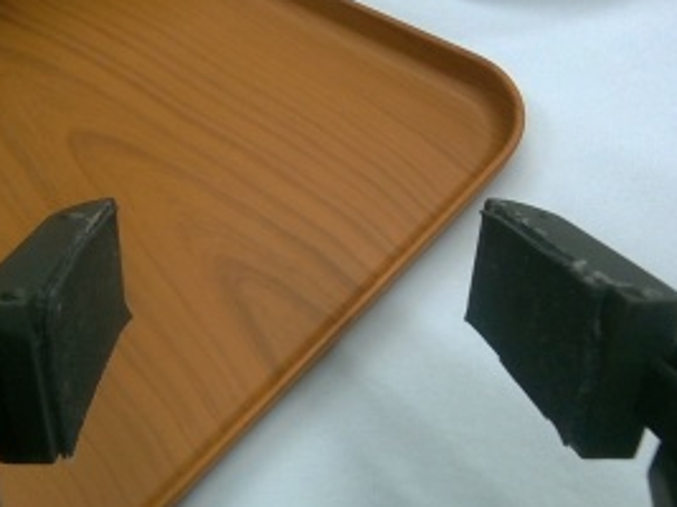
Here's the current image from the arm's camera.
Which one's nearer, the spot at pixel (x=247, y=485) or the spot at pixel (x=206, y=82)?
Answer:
the spot at pixel (x=247, y=485)
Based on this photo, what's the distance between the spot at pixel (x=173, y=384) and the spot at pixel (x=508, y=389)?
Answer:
about 3.8 in
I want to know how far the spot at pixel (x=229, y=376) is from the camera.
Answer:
about 6.5 in
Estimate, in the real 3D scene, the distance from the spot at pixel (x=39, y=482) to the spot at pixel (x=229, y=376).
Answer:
about 2.5 in
